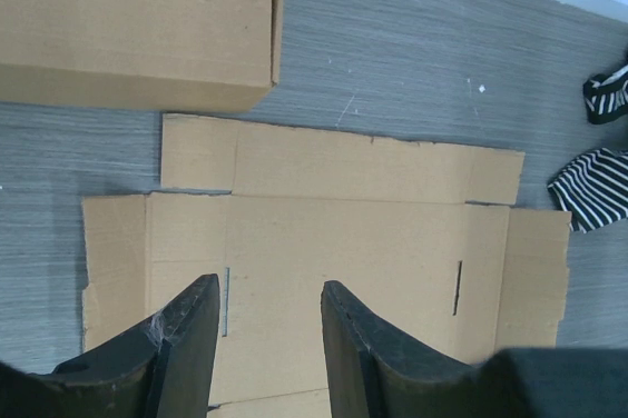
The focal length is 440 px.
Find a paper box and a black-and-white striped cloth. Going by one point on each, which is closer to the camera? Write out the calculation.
Paper box: at (141, 35), depth ≈ 25.7 cm
Black-and-white striped cloth: at (589, 189), depth ≈ 50.3 cm
Depths: 25.7 < 50.3
Closer: paper box
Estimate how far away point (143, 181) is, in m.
0.33
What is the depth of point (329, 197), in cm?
38.9
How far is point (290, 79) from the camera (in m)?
0.36
